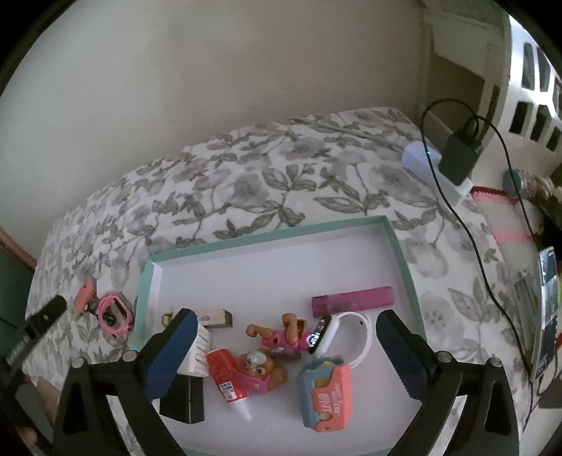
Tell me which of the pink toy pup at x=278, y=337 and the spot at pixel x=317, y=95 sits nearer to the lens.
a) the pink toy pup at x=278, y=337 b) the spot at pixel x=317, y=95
a
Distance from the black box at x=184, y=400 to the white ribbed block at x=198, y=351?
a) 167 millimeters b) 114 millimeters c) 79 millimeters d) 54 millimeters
d
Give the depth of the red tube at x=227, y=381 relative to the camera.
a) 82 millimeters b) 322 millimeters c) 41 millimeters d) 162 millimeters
d
